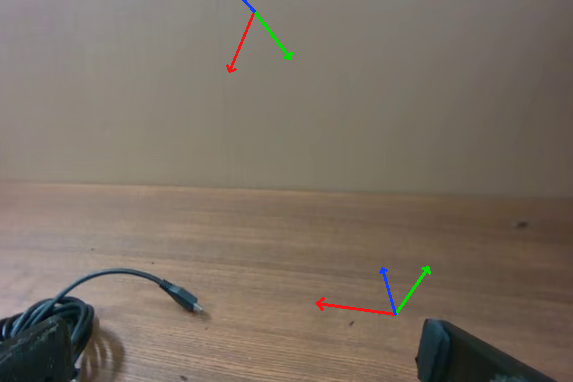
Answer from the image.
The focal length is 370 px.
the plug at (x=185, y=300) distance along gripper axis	221 mm
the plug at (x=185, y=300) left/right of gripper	left
